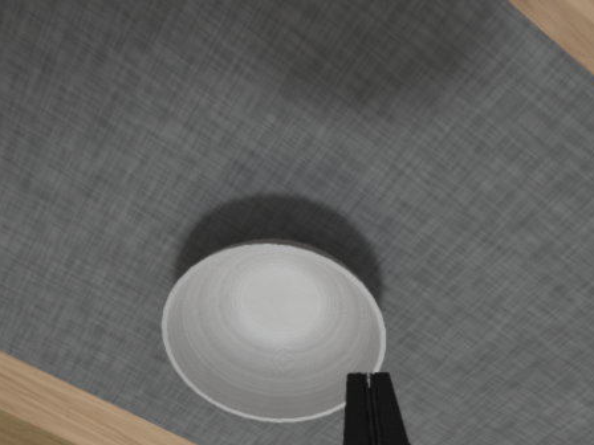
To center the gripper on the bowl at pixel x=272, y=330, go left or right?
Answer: Left.
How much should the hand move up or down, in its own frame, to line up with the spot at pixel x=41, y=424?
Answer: Down by 21.3 centimetres.
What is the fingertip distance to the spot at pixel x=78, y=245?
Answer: 24.4 centimetres.
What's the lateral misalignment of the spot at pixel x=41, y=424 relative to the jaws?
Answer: Left by 23.7 centimetres.
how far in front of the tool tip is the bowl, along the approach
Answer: 16.2 centimetres.
